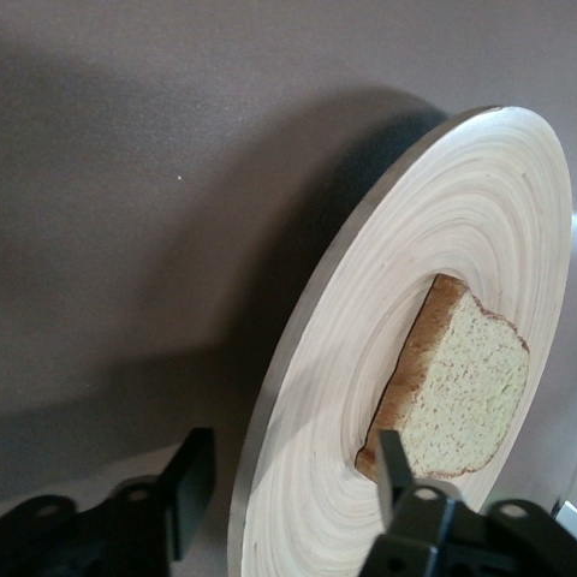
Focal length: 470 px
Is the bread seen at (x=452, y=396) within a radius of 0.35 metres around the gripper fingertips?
Yep.
